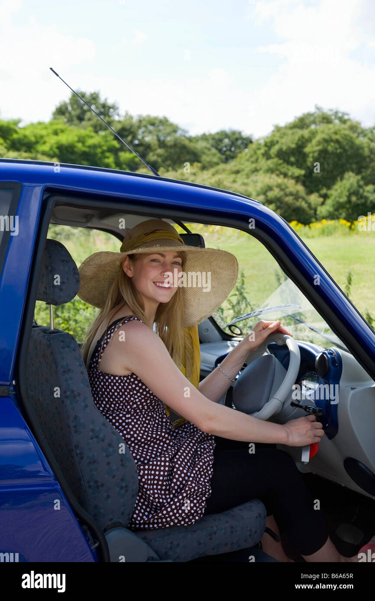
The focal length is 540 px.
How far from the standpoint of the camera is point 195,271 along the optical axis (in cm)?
231

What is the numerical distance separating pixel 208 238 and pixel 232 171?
2509 cm

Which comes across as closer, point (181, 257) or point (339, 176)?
point (181, 257)

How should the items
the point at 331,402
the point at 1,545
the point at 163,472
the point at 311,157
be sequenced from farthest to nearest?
the point at 311,157 → the point at 331,402 → the point at 163,472 → the point at 1,545

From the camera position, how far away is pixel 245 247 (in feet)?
11.8

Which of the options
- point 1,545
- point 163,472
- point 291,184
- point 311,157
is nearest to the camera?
point 1,545

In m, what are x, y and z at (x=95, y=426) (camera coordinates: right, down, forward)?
(-0.28, 0.38, 1.63)

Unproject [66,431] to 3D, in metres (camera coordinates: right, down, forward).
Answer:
(-0.36, 0.39, 1.60)

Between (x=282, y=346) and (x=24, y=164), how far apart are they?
1.32 meters

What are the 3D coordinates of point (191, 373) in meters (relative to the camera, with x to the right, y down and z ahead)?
(0.02, 0.32, 2.38)

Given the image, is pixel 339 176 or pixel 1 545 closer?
pixel 1 545

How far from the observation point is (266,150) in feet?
86.7

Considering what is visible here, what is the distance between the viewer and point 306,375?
2.38 metres

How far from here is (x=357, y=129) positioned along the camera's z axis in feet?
86.9

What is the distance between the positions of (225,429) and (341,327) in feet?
1.71

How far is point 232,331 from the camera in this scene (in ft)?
11.9

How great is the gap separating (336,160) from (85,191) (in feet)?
81.0

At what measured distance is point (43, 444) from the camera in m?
1.41

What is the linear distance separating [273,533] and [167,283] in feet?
3.44

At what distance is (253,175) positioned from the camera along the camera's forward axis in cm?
2434

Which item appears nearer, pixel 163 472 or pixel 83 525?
pixel 83 525

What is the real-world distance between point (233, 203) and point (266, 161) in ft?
83.2

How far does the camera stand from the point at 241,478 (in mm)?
1956
